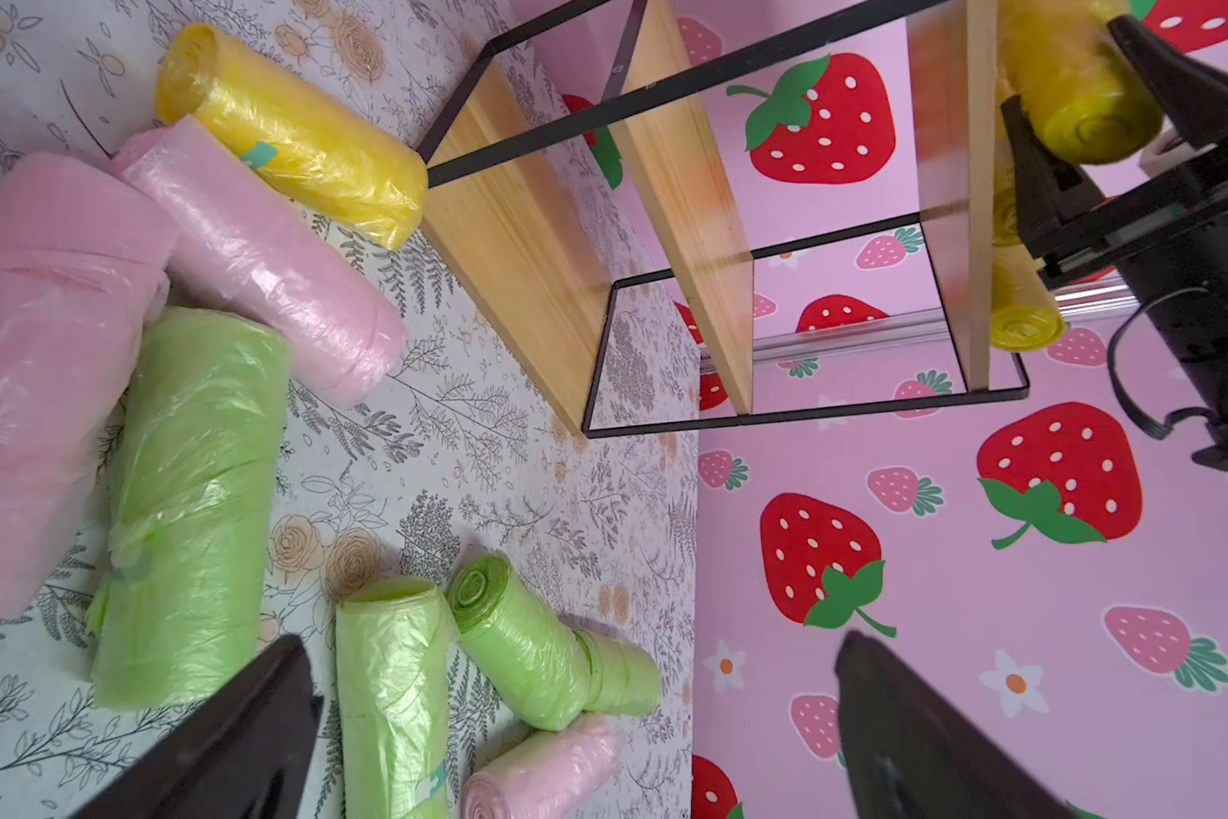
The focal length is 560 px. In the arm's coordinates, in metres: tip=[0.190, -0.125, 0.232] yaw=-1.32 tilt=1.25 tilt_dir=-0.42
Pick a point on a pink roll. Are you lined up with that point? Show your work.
Pink roll: at (252, 261)
Going straight down, the gripper lands at: (24, 613)
Error right in the image ~ 0.027 m
Error up in the image ~ 0.131 m
Image right, in the arm's axes = (cos(yaw), sin(yaw)) = (cos(-1.32), sin(-1.32)) = (0.248, -0.969)
Image up, in the arm's axes = (-sin(yaw), cos(yaw)) = (0.969, 0.248)
Move = error right * image right + error up * image up = 0.027 * (0.248, -0.969) + 0.131 * (0.969, 0.248) = (0.134, 0.006) m
Target = tip + move = (0.190, -0.125) + (0.134, 0.006) = (0.324, -0.119) m
Length of the move = sqrt(0.134**2 + 0.006**2) = 0.134 m
Lined up (within 0.02 m)? 0.134 >= 0.02, so no
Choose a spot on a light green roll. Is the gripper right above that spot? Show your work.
Light green roll: at (518, 643)
Going straight down, the gripper lands at: (24, 613)
Error right in the image ~ 0.238 m
Error up in the image ~ -0.028 m
Image right, in the arm's axes = (cos(yaw), sin(yaw)) = (cos(-1.32), sin(-1.32)) = (0.248, -0.969)
Image up, in the arm's axes = (-sin(yaw), cos(yaw)) = (0.969, 0.248)
Move = error right * image right + error up * image up = 0.238 * (0.248, -0.969) + (-0.028) * (0.969, 0.248) = (0.032, -0.238) m
Target = tip + move = (0.190, -0.125) + (0.032, -0.238) = (0.222, -0.363) m
Length of the move = sqrt(0.032**2 + (-0.238)**2) = 0.240 m
Lined up (within 0.02 m)? 0.240 >= 0.02, so no
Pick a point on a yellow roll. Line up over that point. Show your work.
Yellow roll: at (335, 163)
Going straight down, the gripper lands at: (24, 613)
Error right in the image ~ 0.055 m
Error up in the image ~ 0.198 m
Image right, in the arm's axes = (cos(yaw), sin(yaw)) = (cos(-1.32), sin(-1.32)) = (0.248, -0.969)
Image up, in the arm's axes = (-sin(yaw), cos(yaw)) = (0.969, 0.248)
Move = error right * image right + error up * image up = 0.055 * (0.248, -0.969) + 0.198 * (0.969, 0.248) = (0.206, -0.004) m
Target = tip + move = (0.190, -0.125) + (0.206, -0.004) = (0.396, -0.129) m
Length of the move = sqrt(0.206**2 + (-0.004)**2) = 0.206 m
Lined up already (within 0.02 m)? 0.206 >= 0.02, so no
